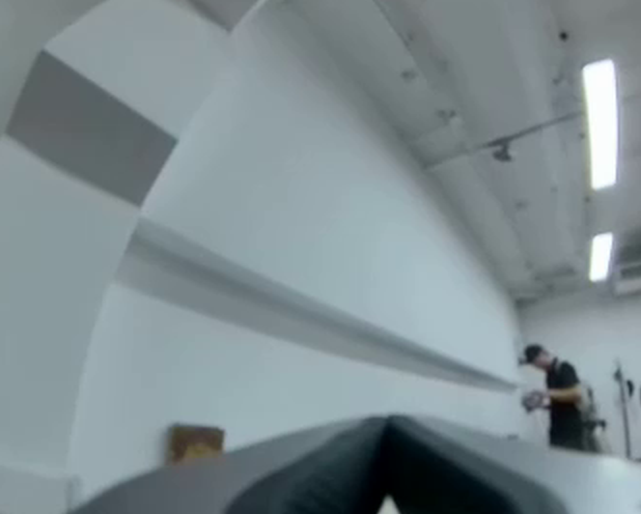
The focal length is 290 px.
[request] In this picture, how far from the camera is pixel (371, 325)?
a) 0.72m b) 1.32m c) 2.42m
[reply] b)
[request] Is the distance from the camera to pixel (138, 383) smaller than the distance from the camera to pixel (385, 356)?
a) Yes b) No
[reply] a)
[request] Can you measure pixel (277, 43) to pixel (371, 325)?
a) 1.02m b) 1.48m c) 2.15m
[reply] b)
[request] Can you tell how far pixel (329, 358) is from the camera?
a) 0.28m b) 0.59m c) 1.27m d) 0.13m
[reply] c)
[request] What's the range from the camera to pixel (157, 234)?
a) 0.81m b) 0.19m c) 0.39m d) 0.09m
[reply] a)
